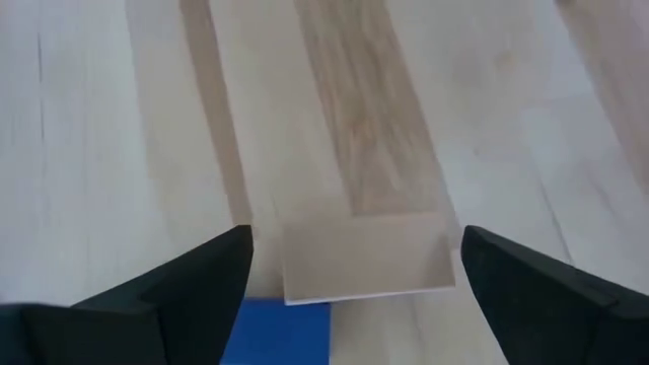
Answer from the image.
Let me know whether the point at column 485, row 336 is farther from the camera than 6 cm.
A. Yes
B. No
A
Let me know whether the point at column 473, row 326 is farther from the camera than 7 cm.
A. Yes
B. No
A
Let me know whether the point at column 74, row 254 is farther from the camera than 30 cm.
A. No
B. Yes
A
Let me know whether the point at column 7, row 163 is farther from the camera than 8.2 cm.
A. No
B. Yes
B
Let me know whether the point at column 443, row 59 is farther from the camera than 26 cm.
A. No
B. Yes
A
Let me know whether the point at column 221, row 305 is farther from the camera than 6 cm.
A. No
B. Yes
B
